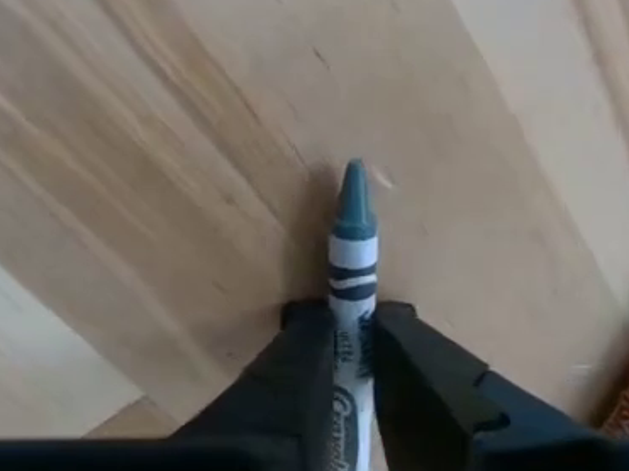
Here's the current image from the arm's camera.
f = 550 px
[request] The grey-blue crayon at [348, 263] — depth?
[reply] roughly 9.0 centimeters
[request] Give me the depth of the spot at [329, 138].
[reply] roughly 8.6 centimeters
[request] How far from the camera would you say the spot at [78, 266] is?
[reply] roughly 9.1 centimeters
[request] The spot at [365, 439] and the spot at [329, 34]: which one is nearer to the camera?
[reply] the spot at [329, 34]
